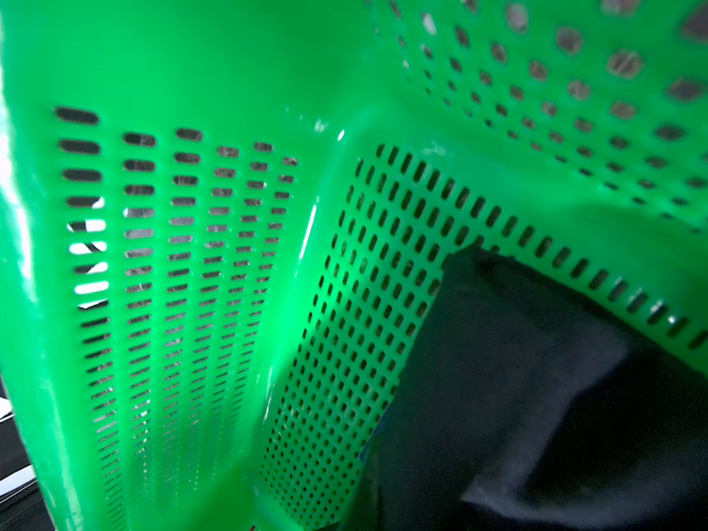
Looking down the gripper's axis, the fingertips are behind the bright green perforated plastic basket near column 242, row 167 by 4 centimetres.
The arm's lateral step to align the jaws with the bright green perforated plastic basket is 5 centimetres to the left.
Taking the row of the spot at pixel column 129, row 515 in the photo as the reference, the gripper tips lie above it.
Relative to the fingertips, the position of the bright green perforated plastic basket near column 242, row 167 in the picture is higher.
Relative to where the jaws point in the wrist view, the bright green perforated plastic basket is 7 centimetres up.
